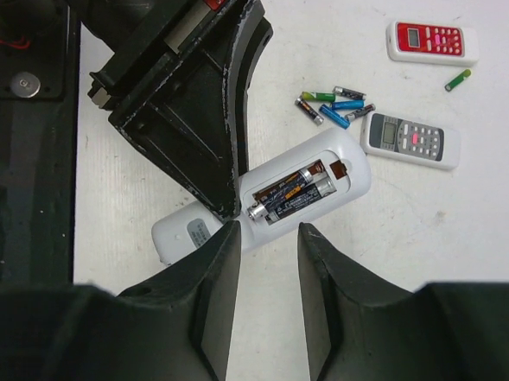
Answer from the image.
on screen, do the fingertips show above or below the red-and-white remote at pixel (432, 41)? Below.
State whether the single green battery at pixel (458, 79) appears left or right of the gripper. Right.
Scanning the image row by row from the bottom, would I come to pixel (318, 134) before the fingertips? No.
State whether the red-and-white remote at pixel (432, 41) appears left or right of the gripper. Right.
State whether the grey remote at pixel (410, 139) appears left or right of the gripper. Right.
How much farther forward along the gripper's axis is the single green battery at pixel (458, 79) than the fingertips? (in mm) Around 336 millimetres.
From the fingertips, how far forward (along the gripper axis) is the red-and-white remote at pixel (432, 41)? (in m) Around 0.369 metres.
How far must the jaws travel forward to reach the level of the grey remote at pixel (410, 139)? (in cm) Around 24.4 centimetres.
